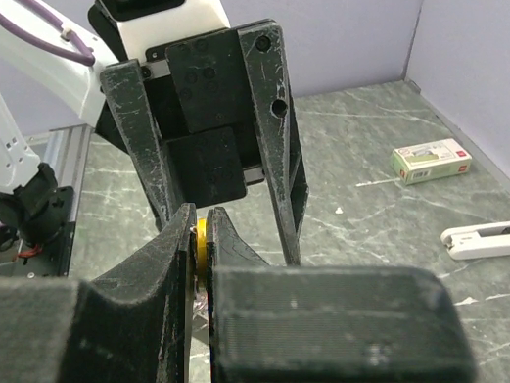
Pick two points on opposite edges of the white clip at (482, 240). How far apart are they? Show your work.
True size ~ 4.5 cm
Opposite edges: (481, 224), (485, 257)
Apparent size = sqrt((485 - 481)**2 + (257 - 224)**2) = 33 px
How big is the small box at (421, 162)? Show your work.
True size ~ 11.9 cm
Opposite edges: (393, 168), (468, 153)
Apparent size = sqrt((468 - 393)**2 + (168 - 153)**2) = 76 px
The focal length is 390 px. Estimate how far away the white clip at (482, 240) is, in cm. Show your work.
Depth = focal length * true size / apparent size = 390 * 4.5 / 33 = 53.2 cm
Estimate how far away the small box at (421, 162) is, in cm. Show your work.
Depth = focal length * true size / apparent size = 390 * 11.9 / 76 = 61.1 cm
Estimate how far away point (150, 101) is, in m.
0.22
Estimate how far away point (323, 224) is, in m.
0.60
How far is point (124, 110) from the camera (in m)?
0.20
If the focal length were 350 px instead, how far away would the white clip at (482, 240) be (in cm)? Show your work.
Depth = focal length * true size / apparent size = 350 * 4.5 / 33 = 47.7 cm
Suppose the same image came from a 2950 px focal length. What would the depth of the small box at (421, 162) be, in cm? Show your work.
Depth = focal length * true size / apparent size = 2950 * 11.9 / 76 = 461.9 cm
